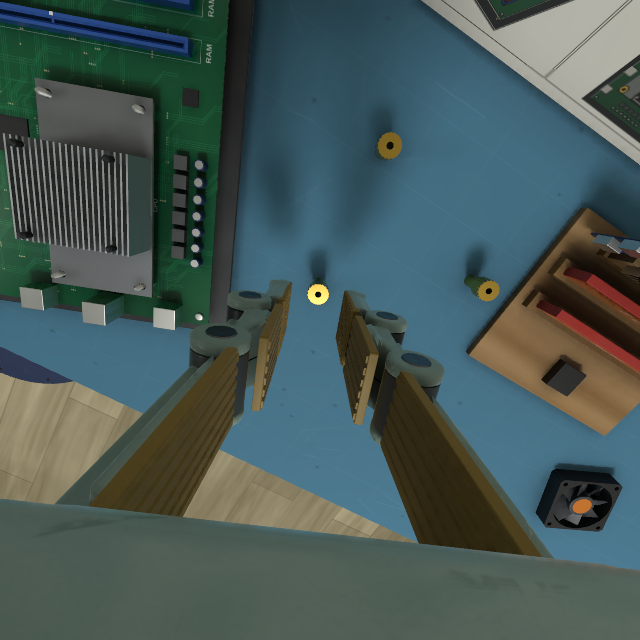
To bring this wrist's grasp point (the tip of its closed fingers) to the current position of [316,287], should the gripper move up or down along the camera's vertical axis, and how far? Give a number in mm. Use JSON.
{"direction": "up", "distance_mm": 25}

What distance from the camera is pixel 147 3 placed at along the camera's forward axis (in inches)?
8.41

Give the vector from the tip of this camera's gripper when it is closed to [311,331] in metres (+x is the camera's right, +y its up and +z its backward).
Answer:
(-0.004, -0.008, -0.106)

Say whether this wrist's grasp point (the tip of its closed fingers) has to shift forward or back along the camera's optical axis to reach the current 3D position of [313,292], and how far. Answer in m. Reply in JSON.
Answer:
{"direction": "forward", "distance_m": 0.059}

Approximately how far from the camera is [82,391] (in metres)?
1.241

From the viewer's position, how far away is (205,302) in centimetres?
27.5

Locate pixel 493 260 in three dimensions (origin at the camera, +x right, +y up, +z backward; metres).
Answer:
(0.139, 0.047, -0.285)

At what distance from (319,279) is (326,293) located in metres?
0.028

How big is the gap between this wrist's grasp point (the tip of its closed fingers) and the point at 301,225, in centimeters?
10.8

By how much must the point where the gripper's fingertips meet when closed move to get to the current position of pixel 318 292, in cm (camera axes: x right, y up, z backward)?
(0.2, 2.3, -7.5)

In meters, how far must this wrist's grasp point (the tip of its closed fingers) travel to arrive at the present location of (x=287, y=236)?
0.107

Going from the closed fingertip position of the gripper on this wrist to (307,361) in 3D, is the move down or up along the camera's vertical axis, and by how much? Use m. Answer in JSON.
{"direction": "down", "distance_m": 0.035}

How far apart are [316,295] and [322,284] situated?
1.1 centimetres

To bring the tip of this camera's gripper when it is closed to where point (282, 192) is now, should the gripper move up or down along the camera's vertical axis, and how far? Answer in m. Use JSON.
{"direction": "up", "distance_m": 0.098}

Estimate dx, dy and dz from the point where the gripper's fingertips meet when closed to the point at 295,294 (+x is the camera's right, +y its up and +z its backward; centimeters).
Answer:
(-1.7, 2.3, -9.5)

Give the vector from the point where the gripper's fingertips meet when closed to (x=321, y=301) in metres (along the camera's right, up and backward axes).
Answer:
(0.004, 0.016, -0.062)

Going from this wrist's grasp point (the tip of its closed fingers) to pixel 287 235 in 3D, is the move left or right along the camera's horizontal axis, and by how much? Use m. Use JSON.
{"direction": "left", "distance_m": 0.022}

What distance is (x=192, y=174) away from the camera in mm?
245

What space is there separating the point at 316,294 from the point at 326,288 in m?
0.012

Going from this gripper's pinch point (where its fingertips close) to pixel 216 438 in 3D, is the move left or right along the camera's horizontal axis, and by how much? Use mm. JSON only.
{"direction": "left", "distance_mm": 28}
